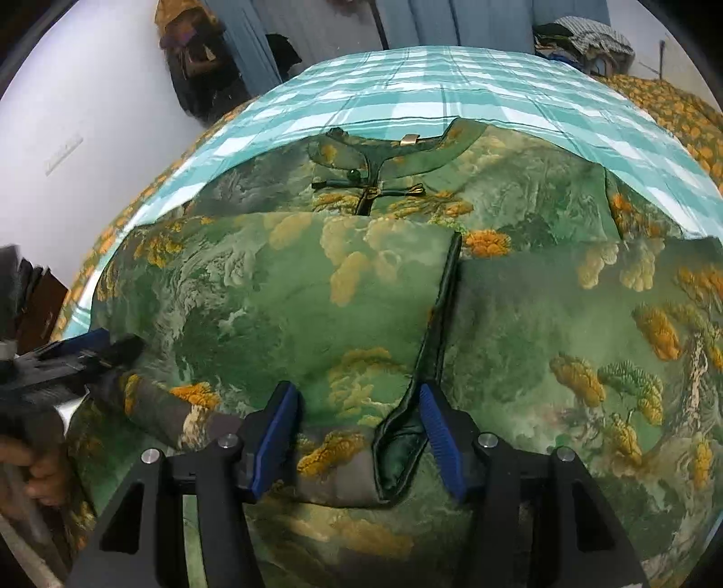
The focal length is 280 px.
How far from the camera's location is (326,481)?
83 mm

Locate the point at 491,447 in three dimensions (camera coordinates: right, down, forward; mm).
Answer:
(39, 39, 67)

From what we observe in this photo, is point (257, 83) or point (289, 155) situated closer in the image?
point (289, 155)

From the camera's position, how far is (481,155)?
174mm

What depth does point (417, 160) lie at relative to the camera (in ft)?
0.638

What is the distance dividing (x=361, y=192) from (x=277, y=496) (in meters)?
0.178

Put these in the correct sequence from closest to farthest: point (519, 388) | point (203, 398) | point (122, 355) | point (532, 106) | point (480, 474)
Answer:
point (480, 474), point (519, 388), point (203, 398), point (122, 355), point (532, 106)

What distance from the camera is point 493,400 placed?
93 millimetres

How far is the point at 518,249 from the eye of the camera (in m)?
0.127

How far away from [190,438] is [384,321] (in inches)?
3.91

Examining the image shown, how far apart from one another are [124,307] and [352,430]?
0.200m

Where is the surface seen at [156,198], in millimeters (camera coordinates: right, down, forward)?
(-403, -229, 422)

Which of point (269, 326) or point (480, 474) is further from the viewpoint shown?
point (269, 326)

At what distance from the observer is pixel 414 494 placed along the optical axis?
0.080 metres

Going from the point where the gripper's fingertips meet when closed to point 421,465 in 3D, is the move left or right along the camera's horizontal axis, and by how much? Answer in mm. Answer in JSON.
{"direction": "right", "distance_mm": 22}

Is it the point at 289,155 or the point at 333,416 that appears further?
the point at 289,155

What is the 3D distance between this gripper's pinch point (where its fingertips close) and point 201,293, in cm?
9.6

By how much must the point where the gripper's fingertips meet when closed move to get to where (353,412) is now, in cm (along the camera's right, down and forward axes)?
(-0.2, -0.1, -3.4)

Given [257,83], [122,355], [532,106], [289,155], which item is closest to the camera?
[122,355]

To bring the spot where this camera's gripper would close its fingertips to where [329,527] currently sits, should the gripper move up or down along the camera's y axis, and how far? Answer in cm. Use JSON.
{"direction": "down", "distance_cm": 4.0}

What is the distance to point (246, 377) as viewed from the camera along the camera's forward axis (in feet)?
0.375

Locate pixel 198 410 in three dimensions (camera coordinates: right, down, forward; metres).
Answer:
(-0.070, 0.043, 0.105)

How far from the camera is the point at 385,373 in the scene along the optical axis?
101 mm

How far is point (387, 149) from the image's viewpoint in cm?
21.3

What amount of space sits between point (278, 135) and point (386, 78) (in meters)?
0.355

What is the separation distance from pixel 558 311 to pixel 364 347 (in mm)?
86

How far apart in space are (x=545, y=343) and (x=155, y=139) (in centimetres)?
239.6
